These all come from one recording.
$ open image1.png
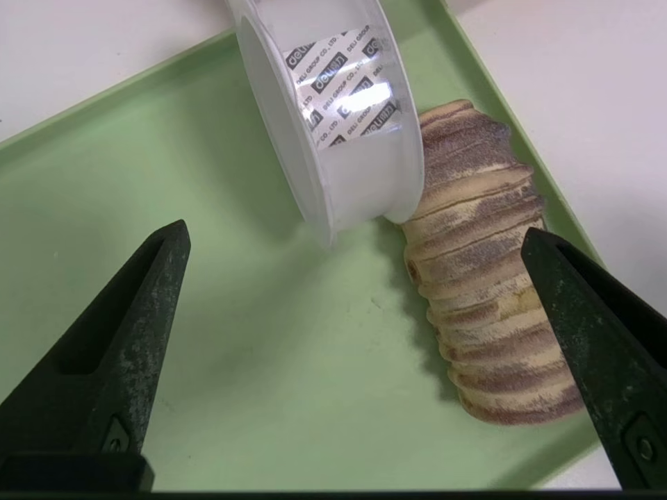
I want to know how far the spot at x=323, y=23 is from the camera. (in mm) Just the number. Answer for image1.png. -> 133
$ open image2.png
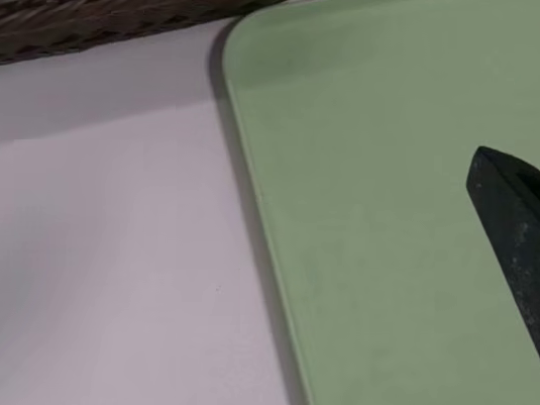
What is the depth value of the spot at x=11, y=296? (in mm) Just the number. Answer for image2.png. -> 328
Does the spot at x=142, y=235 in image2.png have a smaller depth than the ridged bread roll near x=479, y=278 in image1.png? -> No
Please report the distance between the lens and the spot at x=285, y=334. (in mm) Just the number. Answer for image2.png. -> 339
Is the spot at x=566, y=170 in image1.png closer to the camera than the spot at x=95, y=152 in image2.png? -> Yes
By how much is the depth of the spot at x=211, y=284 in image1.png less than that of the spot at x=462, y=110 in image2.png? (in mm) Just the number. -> 164
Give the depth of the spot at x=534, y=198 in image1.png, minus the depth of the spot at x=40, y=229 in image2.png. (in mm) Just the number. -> -136
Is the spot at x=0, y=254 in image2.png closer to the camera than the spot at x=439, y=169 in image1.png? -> No
